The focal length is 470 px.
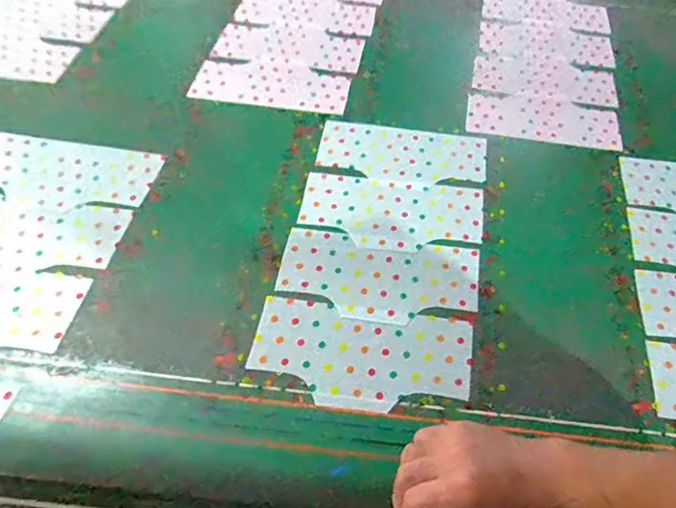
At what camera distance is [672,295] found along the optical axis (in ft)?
2.067

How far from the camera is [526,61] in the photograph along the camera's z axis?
94.0 centimetres

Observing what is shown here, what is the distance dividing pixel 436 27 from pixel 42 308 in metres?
0.876

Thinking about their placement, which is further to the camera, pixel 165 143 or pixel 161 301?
pixel 165 143

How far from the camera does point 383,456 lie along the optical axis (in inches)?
22.61

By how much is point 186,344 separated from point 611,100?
2.843 feet

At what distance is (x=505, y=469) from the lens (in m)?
0.397

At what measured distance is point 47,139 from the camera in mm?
896

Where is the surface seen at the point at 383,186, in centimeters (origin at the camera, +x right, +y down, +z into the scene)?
(8.1, -11.4, 77.8)

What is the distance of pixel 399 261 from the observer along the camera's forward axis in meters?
0.698

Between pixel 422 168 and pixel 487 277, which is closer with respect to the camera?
pixel 487 277

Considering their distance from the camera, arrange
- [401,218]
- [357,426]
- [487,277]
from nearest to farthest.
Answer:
[357,426] < [487,277] < [401,218]

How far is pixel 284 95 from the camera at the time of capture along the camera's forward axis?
917 mm

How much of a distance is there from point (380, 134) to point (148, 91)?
446 millimetres

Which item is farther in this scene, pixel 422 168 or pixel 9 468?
pixel 422 168

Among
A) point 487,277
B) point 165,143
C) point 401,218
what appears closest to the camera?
point 487,277

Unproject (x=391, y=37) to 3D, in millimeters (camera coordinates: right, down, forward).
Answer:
(121, -466, 995)

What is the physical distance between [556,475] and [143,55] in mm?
1019

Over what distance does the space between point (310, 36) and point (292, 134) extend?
29.4 cm

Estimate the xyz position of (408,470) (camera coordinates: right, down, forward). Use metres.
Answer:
(0.064, 0.187, 0.412)

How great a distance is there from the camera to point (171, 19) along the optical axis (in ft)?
3.503

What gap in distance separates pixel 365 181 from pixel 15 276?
1.676ft

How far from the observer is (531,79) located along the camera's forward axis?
2.968ft
